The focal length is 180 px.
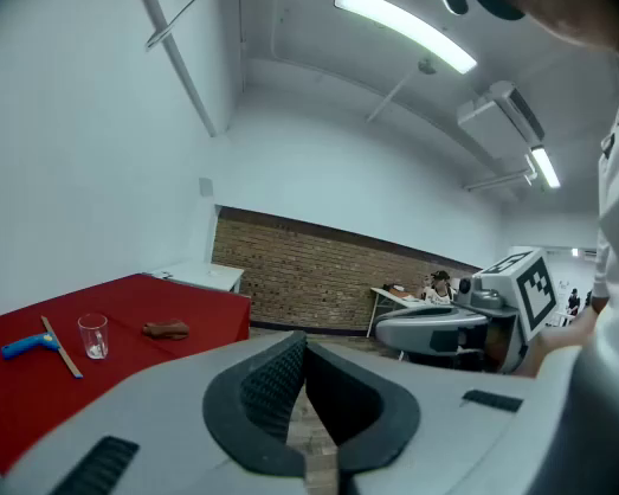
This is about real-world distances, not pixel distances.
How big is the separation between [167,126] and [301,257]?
6.025 ft

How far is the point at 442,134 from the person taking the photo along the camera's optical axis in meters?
2.164

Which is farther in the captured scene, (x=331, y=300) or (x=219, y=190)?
(x=331, y=300)

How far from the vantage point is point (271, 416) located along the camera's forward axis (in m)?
0.064

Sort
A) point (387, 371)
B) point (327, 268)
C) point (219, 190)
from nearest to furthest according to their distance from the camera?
point (387, 371) → point (219, 190) → point (327, 268)

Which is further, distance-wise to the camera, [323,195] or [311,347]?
[323,195]

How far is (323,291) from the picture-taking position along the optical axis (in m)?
2.246

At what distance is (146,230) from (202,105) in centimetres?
115.7

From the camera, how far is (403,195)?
226.9 centimetres

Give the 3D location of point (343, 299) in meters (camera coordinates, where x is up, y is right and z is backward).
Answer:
(-0.687, 0.462, -2.297)

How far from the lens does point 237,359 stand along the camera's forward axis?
0.215 ft

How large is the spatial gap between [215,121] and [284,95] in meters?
1.043

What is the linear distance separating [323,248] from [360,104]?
1.996 meters

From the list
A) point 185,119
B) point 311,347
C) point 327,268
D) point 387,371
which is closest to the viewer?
point 387,371

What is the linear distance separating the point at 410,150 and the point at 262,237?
2459mm

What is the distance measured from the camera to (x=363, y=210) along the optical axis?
2.165m

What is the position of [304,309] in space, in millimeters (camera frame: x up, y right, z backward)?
(-805, -59, -2213)

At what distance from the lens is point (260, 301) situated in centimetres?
211.2

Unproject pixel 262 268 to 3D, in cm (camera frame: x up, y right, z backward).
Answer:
(-25.0, -57.5, -210.3)

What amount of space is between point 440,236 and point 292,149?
247.6 centimetres

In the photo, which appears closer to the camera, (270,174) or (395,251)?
(270,174)

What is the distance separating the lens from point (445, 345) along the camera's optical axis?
11.6 centimetres

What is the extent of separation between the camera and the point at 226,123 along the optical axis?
181.3 centimetres
